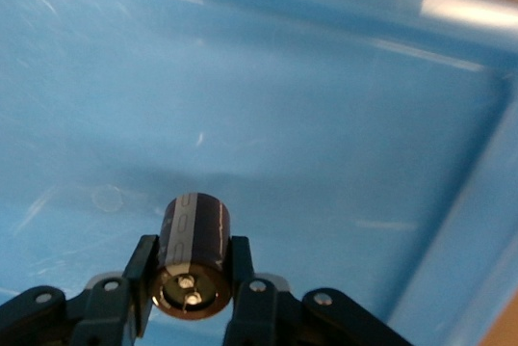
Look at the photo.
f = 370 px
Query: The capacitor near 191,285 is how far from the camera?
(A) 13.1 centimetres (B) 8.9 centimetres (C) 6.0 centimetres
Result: (A) 13.1 centimetres
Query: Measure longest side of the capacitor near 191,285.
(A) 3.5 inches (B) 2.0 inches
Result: (B) 2.0 inches
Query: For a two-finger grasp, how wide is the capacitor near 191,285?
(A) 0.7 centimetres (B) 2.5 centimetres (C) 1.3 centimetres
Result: (B) 2.5 centimetres
